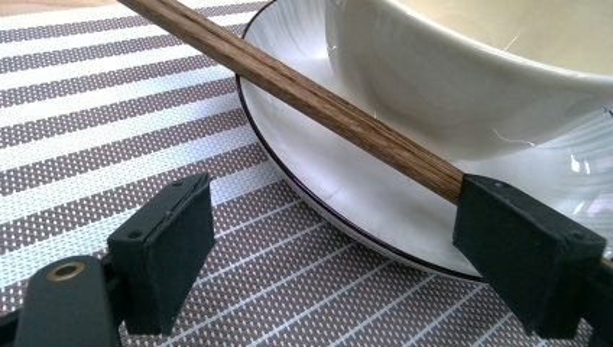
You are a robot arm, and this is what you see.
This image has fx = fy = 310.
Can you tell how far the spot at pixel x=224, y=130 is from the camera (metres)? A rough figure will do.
About 0.14 metres
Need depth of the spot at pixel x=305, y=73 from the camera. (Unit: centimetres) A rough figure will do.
About 16 centimetres
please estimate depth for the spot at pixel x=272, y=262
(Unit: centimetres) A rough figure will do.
About 11 centimetres
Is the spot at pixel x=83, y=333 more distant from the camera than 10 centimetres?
No
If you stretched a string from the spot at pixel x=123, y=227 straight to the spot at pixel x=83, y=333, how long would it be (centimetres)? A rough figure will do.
About 2 centimetres
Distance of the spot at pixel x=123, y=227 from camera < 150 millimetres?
Yes
